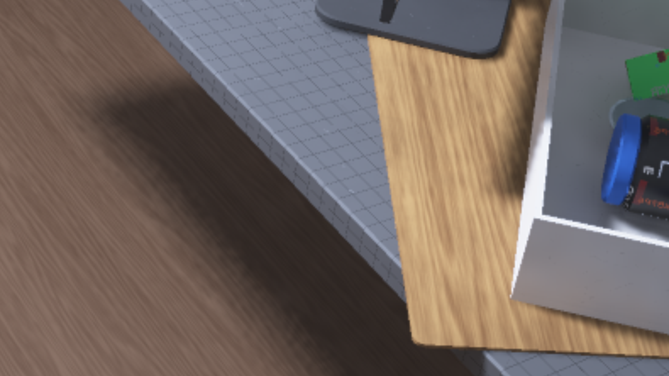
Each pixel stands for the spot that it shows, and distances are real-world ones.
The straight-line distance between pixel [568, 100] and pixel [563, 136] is 0.2 feet.
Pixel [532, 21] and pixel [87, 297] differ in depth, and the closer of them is pixel [532, 21].
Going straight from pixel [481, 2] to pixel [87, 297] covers 2.9 feet.
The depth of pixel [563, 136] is 3.8 feet.
